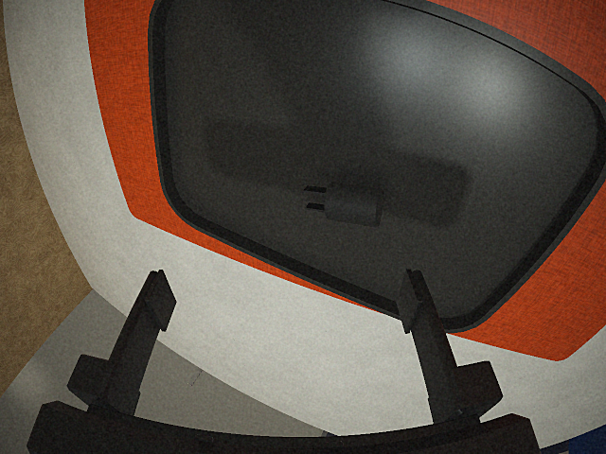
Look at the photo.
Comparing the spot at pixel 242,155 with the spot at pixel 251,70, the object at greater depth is the spot at pixel 242,155.
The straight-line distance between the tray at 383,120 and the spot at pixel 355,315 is 7 inches.
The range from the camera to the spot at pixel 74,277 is 25 inches.
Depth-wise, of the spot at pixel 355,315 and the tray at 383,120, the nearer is the tray at 383,120.
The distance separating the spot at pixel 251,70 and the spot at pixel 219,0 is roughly 2 inches.
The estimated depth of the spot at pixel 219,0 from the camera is 5 inches.
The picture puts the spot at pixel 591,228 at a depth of 5 inches.
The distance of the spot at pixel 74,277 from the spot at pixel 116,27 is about 30 inches.
